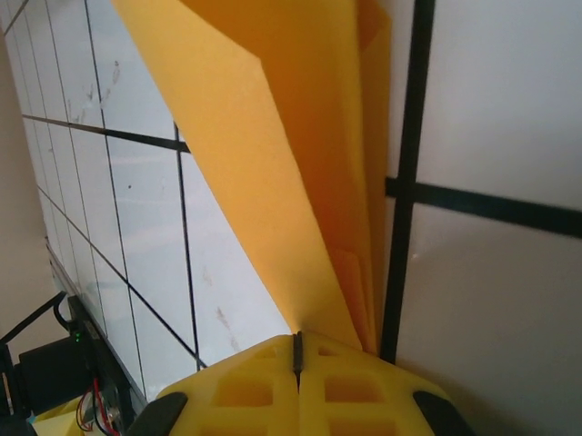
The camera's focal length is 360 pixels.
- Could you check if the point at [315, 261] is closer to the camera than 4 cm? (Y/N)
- N
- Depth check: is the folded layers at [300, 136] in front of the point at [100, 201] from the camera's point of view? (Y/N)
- Y
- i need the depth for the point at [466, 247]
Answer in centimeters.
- 6.2 cm
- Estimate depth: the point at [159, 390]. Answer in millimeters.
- 237 mm
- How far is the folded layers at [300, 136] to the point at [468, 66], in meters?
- 0.030 m
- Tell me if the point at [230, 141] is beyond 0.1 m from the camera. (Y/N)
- N
